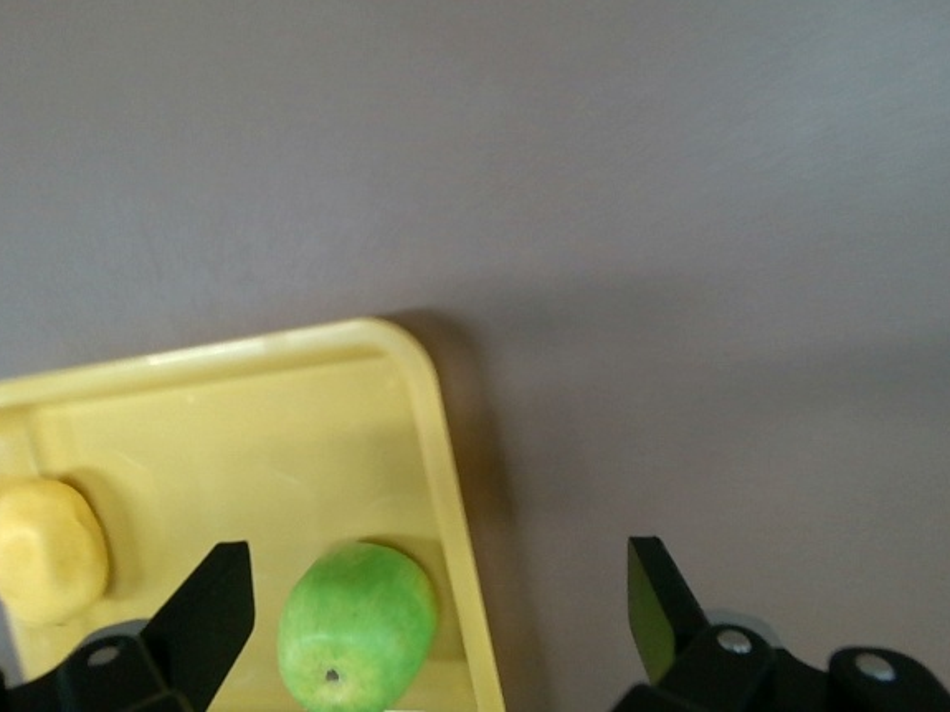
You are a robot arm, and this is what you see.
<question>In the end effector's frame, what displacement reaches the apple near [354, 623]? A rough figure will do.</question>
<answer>The end effector reaches the apple near [354, 623] with its fingertips after moving 2 inches to the left, 4 inches down and 5 inches forward.</answer>
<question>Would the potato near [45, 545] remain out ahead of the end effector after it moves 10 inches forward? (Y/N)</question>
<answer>N</answer>
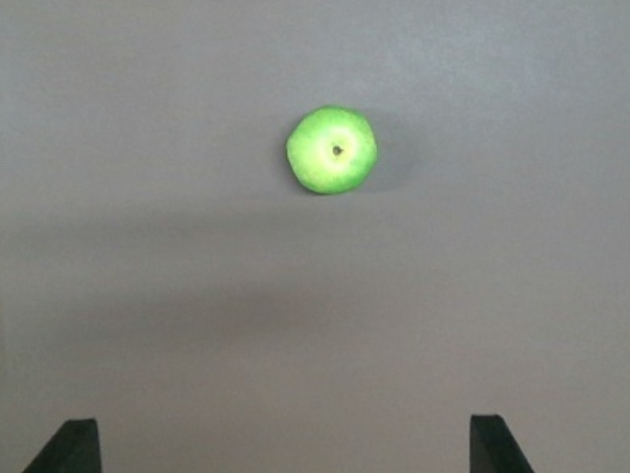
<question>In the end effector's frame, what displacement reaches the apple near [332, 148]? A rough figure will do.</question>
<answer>The end effector reaches the apple near [332, 148] with its fingertips after moving 1 inch to the right, 2 inches up and 15 inches forward.</answer>
